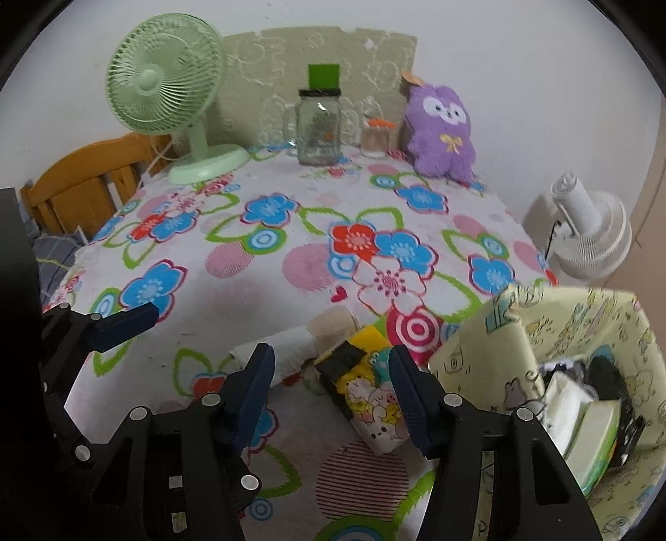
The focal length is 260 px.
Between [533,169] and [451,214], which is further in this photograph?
[533,169]

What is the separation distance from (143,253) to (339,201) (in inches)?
10.42

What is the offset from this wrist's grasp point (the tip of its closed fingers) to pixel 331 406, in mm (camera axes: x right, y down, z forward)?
(-1, 43, 26)

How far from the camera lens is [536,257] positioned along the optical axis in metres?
0.27

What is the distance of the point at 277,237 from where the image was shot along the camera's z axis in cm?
27.2

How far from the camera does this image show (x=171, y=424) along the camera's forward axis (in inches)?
2.54

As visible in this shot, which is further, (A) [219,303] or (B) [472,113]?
(B) [472,113]

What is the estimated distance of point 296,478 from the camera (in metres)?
0.12

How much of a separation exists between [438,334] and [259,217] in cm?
23.9

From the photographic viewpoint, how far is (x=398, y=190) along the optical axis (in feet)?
1.18

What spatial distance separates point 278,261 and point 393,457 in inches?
7.79

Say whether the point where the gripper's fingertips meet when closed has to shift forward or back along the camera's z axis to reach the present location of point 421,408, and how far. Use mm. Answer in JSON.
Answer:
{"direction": "back", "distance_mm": 57}

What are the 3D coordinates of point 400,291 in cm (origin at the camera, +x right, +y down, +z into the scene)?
(6.2, 0.6, 22.3)

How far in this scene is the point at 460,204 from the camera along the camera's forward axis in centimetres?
34.6

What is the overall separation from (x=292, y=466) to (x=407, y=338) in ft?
0.41

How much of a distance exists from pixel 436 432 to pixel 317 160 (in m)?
0.43

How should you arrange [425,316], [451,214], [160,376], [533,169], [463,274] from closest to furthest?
[160,376], [425,316], [463,274], [451,214], [533,169]

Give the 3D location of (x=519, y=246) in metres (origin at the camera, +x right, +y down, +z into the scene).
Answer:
(0.265, -0.055, 0.287)

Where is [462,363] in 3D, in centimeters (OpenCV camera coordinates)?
(7.0, 4.1, 11.9)

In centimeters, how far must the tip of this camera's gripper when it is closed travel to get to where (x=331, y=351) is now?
3.1

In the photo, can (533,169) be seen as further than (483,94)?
Yes

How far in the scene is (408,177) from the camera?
39.9cm

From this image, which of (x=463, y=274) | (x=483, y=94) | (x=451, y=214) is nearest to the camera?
(x=463, y=274)

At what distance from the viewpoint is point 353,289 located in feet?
0.74

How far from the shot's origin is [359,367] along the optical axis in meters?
0.15

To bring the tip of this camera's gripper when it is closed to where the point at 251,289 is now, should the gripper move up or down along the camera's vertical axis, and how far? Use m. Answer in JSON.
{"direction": "up", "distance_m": 0.032}

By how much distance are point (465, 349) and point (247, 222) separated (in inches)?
10.63
